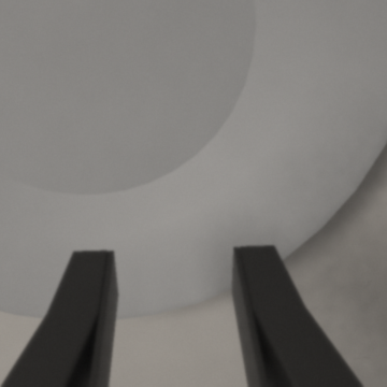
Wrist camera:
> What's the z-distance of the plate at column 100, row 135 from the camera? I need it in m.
Roughly 0.175 metres
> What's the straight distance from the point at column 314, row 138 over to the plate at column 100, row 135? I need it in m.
Roughly 0.070 metres
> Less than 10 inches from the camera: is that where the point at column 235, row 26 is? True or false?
True
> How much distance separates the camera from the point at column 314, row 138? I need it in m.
Roughly 0.168 metres
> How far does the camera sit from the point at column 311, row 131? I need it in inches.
Roughly 6.6 inches
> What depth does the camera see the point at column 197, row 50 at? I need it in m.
Roughly 0.163 metres
